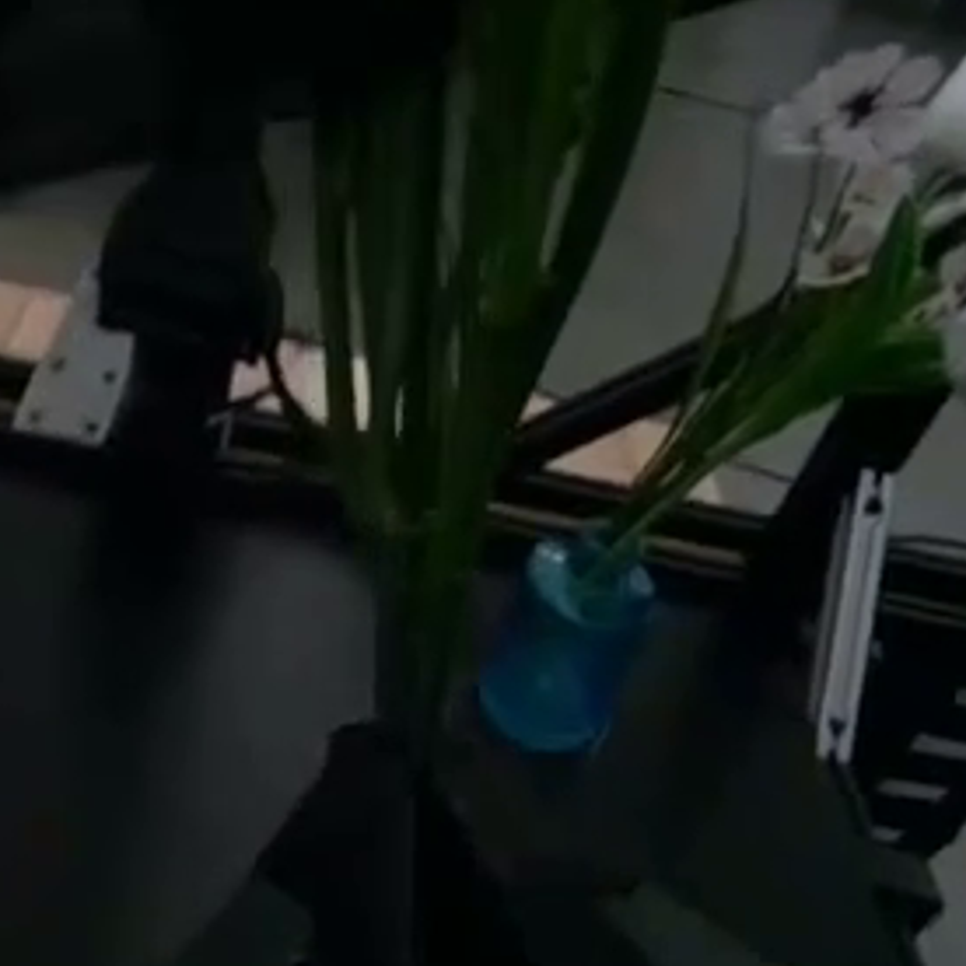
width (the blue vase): 57 mm
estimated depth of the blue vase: 474 mm
